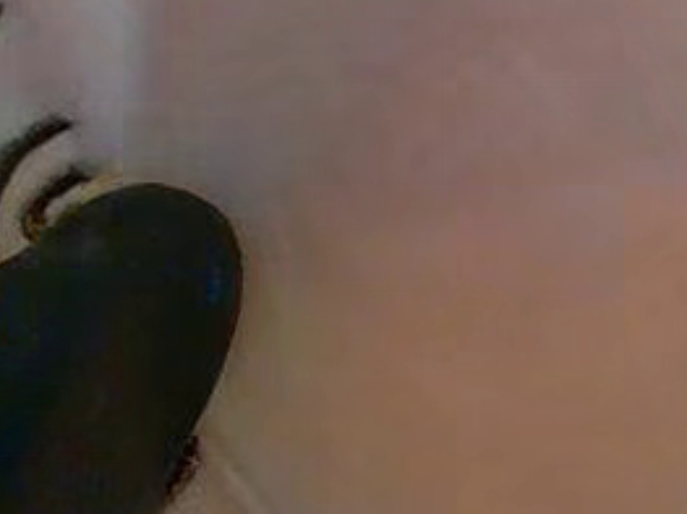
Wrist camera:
> The spot at (304, 116) is how far from the camera?
Options: 0.100m | 0.211m
0.100m
> Can you tell how far the spot at (353, 144) is from the camera?
Options: 0.164m | 0.269m | 0.100m | 0.442m
0.100m
> For the spot at (24, 390) and the spot at (108, 238), which is farther from the camera?
Options: the spot at (108, 238) | the spot at (24, 390)
the spot at (108, 238)
> How much distance separates the camera from the spot at (677, 369)?
Options: 0.058m | 0.097m | 0.159m
0.097m
